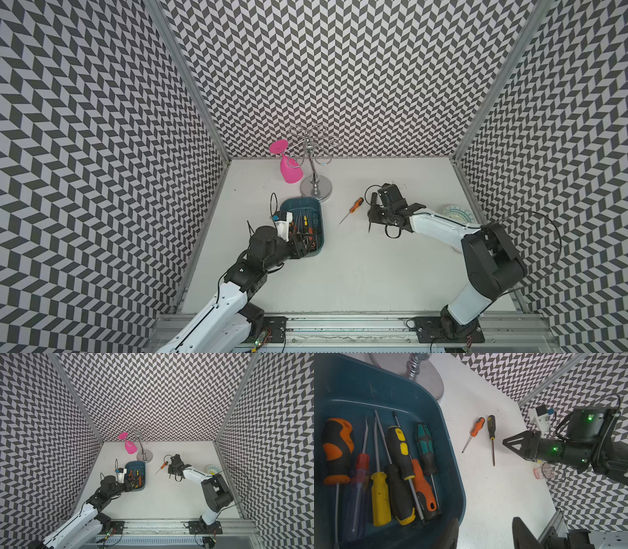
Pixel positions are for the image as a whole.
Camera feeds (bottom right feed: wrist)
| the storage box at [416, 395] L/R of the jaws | Left |
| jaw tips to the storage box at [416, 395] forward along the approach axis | 16.9cm |
